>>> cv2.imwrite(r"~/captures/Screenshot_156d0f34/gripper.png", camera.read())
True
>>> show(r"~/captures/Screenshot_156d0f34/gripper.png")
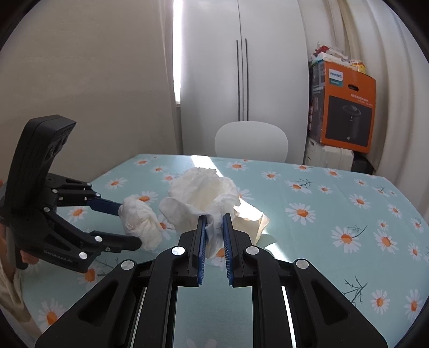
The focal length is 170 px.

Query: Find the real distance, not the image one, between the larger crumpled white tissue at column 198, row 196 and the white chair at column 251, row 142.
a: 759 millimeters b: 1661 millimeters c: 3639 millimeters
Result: a
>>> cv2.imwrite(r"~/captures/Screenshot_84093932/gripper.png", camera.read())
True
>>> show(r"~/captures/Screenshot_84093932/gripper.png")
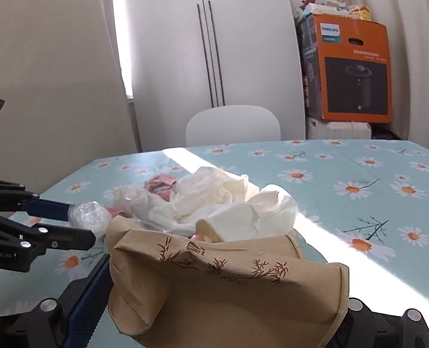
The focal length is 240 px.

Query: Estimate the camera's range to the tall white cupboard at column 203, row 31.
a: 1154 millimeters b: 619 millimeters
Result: a
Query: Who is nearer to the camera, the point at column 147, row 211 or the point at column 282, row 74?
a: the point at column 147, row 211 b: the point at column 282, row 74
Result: a
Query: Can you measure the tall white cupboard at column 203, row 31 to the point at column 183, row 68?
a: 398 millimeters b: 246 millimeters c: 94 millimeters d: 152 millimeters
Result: b
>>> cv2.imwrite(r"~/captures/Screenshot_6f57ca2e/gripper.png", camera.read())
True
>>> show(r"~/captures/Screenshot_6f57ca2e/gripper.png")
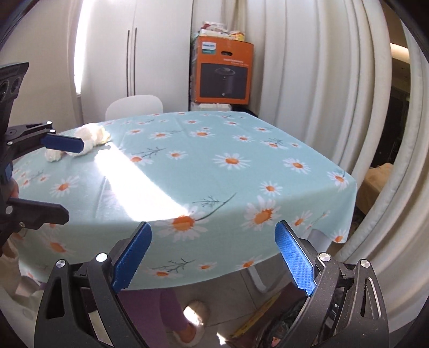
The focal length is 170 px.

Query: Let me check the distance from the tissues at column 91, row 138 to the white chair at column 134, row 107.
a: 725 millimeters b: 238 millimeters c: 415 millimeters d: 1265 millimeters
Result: a
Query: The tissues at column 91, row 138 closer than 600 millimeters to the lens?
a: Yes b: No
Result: a
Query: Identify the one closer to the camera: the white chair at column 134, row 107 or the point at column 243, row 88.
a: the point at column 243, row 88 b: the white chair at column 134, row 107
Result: b
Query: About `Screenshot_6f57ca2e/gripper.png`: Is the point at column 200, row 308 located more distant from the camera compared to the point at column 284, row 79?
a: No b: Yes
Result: a
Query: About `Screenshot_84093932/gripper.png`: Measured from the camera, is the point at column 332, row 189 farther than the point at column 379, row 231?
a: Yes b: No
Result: a
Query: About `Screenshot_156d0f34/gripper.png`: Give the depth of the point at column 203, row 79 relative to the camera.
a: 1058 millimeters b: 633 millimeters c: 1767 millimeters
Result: a
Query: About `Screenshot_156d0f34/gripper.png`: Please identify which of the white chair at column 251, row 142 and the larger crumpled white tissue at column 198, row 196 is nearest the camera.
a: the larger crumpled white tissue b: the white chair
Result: a
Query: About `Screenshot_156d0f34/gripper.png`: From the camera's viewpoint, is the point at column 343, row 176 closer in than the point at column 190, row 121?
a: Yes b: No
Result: a
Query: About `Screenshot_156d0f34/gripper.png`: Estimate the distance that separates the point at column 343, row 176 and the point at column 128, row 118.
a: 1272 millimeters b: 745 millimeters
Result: b
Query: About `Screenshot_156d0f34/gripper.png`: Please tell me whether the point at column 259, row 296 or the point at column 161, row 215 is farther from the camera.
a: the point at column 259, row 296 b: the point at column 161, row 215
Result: b
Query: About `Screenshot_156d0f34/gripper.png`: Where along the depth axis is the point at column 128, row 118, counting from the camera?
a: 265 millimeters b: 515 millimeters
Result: b
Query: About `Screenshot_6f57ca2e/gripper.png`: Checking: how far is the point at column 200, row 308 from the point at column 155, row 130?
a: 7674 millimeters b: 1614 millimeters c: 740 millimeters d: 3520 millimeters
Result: c
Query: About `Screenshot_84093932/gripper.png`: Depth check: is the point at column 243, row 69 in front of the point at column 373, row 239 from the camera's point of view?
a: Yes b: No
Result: b
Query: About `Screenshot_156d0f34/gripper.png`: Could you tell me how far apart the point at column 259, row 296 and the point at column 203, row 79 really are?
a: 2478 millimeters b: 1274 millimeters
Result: b
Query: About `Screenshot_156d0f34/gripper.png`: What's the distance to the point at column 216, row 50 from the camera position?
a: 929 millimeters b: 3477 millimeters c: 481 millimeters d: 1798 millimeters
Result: a
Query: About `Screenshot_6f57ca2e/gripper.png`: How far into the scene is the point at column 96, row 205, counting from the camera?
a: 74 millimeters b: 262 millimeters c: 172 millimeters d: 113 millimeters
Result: c
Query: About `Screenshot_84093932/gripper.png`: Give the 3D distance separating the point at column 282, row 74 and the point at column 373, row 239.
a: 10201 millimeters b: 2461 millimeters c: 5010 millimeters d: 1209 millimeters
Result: d
